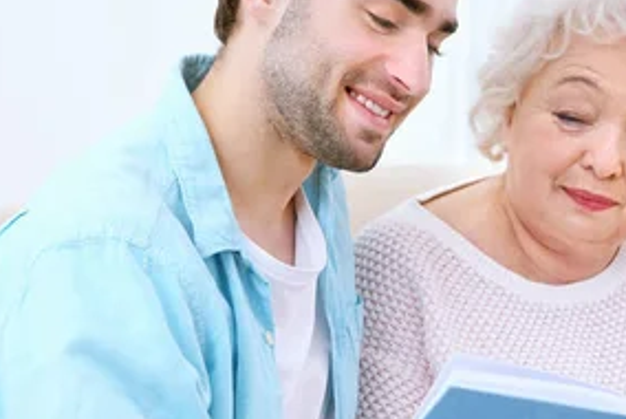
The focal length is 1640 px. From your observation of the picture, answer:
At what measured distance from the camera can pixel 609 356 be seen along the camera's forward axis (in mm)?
1782

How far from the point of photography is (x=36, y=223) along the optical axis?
1274 mm

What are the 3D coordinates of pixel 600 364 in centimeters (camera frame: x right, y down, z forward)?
(31, 17, 177)

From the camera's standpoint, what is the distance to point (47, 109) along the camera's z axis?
2.93m

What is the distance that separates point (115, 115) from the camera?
3.08m

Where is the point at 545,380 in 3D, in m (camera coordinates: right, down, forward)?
(0.18, 0.13, 1.23)

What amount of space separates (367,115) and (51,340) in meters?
0.39

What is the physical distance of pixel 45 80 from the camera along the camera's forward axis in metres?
2.92

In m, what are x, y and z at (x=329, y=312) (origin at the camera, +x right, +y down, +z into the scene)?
(0.02, 0.10, 1.56)

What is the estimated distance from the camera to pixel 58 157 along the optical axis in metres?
2.97

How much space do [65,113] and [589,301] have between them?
1401mm

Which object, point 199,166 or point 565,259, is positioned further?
point 565,259

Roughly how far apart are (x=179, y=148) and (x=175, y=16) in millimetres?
1866

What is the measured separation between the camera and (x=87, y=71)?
3015 mm

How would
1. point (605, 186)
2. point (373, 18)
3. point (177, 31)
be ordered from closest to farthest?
point (373, 18) < point (605, 186) < point (177, 31)

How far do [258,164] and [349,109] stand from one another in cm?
10

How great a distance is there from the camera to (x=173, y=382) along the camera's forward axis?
48.2 inches

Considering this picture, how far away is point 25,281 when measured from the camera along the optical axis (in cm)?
123

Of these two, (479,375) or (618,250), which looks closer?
(479,375)

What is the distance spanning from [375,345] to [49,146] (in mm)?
1375

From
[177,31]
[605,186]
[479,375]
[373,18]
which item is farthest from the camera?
[177,31]

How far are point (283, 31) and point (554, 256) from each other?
0.53 meters

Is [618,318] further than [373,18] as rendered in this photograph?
Yes
